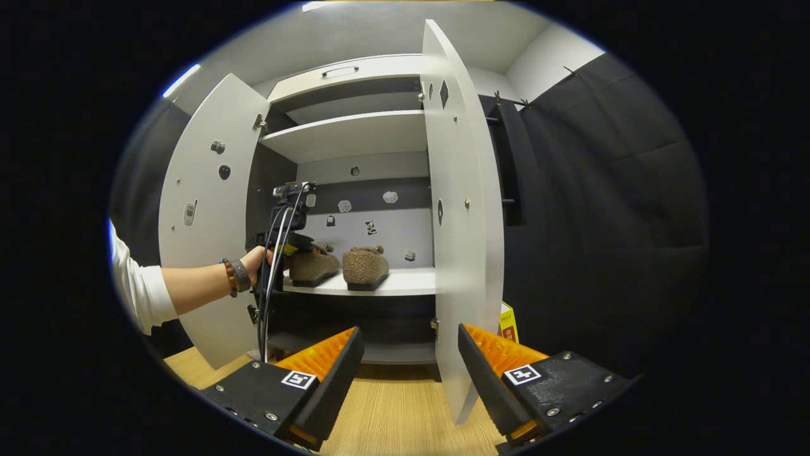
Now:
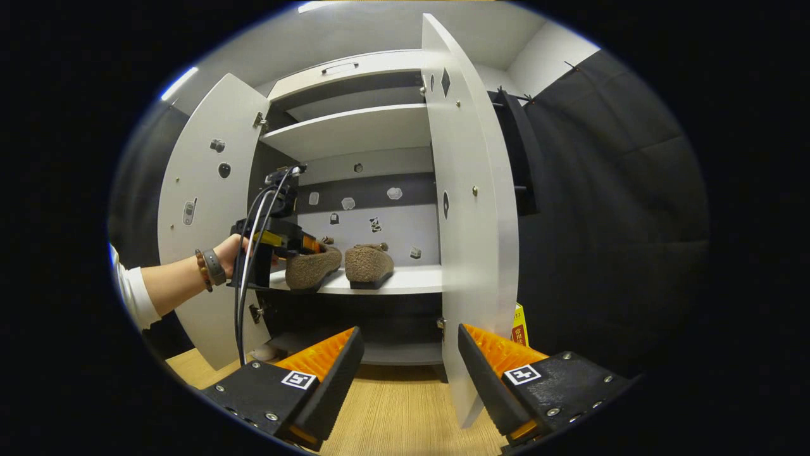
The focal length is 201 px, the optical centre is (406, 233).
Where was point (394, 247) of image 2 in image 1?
[389, 250]
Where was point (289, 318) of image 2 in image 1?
[286, 319]
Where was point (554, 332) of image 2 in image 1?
[544, 333]
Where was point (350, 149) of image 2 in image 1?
[348, 152]
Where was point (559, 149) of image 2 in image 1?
[554, 155]
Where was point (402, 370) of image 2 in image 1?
[396, 369]
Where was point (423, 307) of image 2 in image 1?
[417, 308]
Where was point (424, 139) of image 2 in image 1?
[420, 144]
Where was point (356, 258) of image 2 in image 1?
[353, 260]
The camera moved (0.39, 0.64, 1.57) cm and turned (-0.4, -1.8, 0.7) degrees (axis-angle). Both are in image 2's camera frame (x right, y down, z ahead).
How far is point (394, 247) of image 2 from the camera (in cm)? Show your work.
Same point in image 1: (389, 250)
Lens distortion: small
With the camera's turn undone = (389, 250) rotated by (0.4, 1.8, -0.7) degrees = (396, 249)
Parallax in x = 396 − 394 = 2 px, too small to triangulate
Depth by eye ≈ 68.0 cm
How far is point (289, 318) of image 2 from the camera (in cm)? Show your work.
Same point in image 1: (286, 319)
Lens distortion: too large to triangulate
Depth by eye ≈ 48.9 cm
